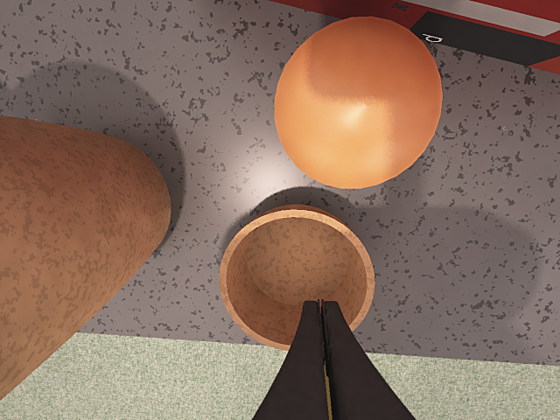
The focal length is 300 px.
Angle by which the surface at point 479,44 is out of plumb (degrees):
0°
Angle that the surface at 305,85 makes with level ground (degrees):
37°
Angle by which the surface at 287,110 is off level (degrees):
54°
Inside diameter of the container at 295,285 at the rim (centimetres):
7 cm
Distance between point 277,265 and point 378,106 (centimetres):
11 cm
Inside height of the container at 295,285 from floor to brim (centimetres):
3 cm
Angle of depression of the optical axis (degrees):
76°
